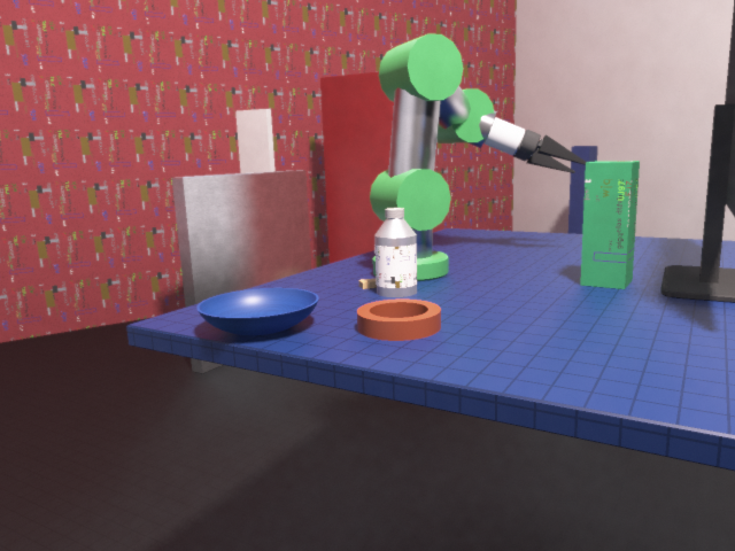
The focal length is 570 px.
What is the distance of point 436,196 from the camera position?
988mm

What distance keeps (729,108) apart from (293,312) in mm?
695

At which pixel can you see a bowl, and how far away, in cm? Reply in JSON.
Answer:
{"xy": [257, 308], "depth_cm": 81.3}

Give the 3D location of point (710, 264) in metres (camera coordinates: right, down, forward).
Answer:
(0.535, -0.017, 0.861)

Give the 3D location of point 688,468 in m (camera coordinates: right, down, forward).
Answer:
(0.853, 0.515, 1.470)

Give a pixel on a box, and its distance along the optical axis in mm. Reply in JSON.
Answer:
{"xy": [609, 223], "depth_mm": 878}

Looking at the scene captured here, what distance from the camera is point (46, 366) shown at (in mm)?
2479

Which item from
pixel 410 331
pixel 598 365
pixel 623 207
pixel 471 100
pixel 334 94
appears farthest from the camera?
pixel 334 94

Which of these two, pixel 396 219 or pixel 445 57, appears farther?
pixel 445 57

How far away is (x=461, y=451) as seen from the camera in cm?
162.1

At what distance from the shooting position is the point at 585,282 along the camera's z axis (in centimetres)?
91.7

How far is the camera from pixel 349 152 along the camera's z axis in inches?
108.82

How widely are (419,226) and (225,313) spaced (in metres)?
0.37

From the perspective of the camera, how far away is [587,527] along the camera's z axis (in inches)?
49.83

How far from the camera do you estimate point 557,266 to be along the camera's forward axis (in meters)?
1.08

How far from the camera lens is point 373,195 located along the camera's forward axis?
1047 millimetres

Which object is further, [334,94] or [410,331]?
[334,94]

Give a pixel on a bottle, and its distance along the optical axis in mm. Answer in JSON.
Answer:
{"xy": [395, 256], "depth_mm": 878}

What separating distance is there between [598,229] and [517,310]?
22.2cm

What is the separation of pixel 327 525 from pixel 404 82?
99.1 centimetres
